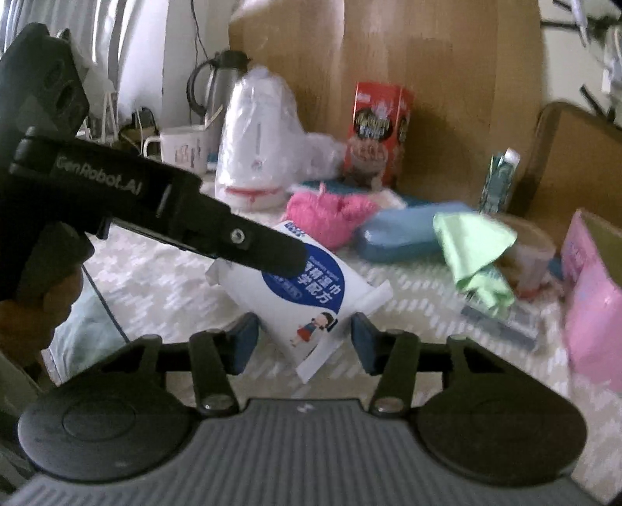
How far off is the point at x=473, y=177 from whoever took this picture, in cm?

Roughly 45.5 centimeters.

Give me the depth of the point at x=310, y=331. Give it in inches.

Estimated at 5.3 inches.

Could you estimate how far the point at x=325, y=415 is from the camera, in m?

Close to 0.053 meters.

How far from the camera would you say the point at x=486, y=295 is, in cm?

The camera is 18.8 centimeters from the point at x=486, y=295.

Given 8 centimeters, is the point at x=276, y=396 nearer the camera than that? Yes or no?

No.

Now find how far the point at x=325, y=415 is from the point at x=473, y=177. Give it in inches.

Straight line: 21.0 inches.

